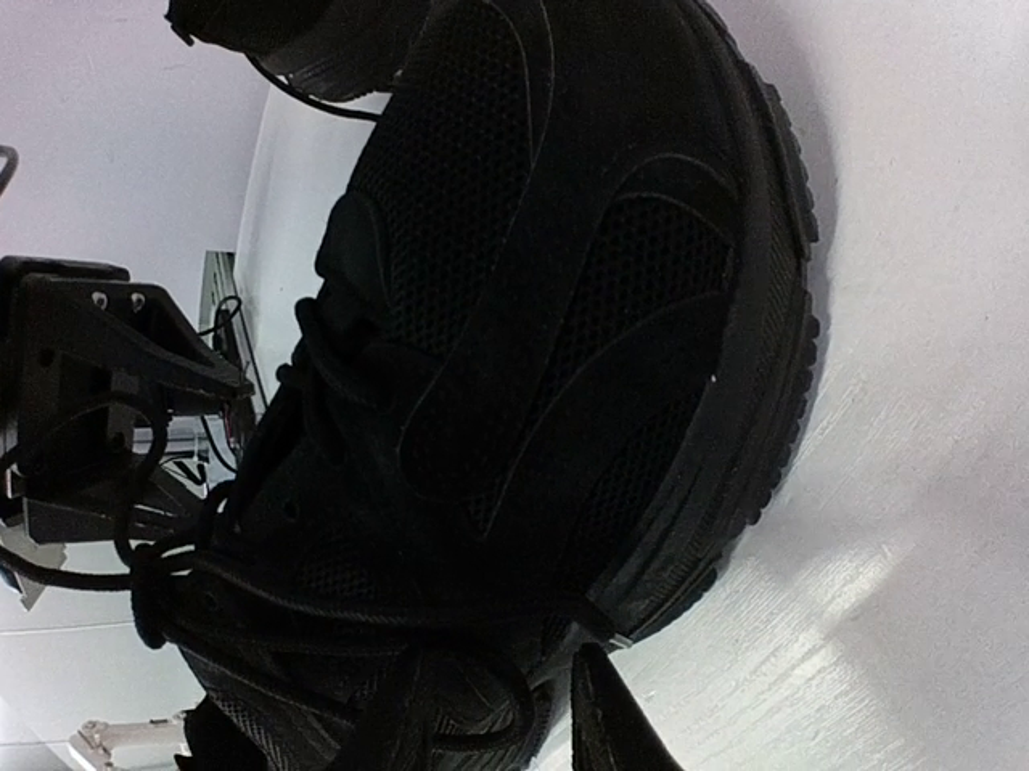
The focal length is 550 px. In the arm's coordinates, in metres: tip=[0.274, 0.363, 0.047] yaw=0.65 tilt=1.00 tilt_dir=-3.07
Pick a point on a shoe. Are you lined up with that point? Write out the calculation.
Shoe: at (526, 426)
Going straight down, the gripper lands at: (558, 647)
Offset right in the picture ≈ 0.009 m, after correcting for the viewing angle (in raw pixels, the point is left of the landing spot)
Offset up in the picture ≈ 0.045 m
Picture right, in the arm's axes = (cos(yaw), sin(yaw)) = (cos(0.65), sin(0.65)) = (0.796, 0.605)
Picture up, in the arm's axes = (-sin(yaw), cos(yaw)) = (-0.605, 0.796)
Move = offset right × picture right + offset up × picture up = 0.009 × (0.796, 0.605) + 0.045 × (-0.605, 0.796) = (-0.020, 0.041) m
Target = tip + move = (0.274, 0.363) + (-0.020, 0.041) = (0.254, 0.404) m
Distance to move = √((-0.020)² + 0.041²) = 0.046 m
Lined up (within 0.02 m)? 0.046 ≥ 0.02, so no
